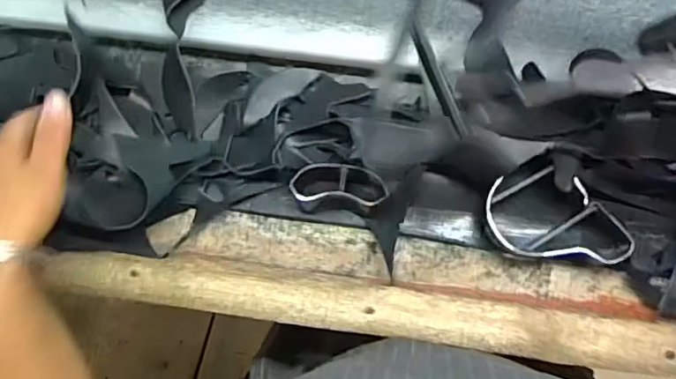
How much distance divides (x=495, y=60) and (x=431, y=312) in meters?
0.216

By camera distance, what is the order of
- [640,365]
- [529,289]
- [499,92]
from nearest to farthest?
[499,92] → [640,365] → [529,289]

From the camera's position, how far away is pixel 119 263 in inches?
18.86

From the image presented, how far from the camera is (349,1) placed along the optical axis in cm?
49.0

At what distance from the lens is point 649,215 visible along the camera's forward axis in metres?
0.474

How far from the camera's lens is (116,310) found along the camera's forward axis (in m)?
1.407

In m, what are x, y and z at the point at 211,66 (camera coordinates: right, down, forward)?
(-0.120, -0.117, 0.536)

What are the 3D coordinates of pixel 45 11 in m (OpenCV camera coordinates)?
(-0.263, -0.161, 0.507)

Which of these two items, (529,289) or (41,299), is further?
(529,289)

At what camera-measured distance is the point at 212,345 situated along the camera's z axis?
1.369m

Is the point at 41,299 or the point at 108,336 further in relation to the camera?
the point at 108,336

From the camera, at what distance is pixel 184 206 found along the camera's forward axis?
506mm

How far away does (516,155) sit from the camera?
457mm

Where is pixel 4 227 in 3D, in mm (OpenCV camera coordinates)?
(-223, 26, 377)

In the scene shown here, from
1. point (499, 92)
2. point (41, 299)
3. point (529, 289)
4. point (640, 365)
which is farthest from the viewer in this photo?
point (529, 289)

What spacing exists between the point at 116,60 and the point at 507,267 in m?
0.404

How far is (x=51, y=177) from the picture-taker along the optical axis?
1.300ft

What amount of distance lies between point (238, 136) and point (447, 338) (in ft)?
0.832

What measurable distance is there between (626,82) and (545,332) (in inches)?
8.35

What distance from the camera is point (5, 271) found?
0.373 m

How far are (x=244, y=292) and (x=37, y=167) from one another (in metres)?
0.184

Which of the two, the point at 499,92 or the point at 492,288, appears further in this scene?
the point at 492,288

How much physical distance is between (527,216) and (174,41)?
1.152 feet
